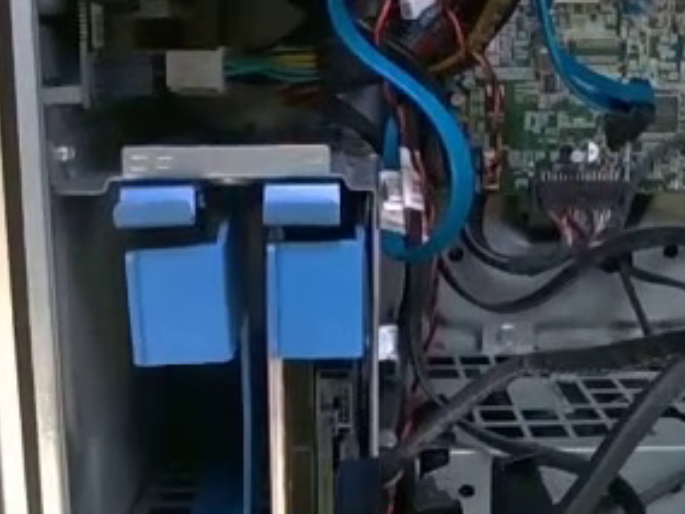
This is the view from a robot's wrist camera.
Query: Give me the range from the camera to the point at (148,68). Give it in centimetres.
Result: 21.8cm
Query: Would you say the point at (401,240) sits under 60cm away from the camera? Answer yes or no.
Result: yes
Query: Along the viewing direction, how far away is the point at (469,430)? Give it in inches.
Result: 11.0in
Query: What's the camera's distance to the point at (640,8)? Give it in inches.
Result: 12.8in
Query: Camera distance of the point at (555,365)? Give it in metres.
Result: 0.327m
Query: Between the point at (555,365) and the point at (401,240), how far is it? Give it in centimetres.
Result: 8.5cm
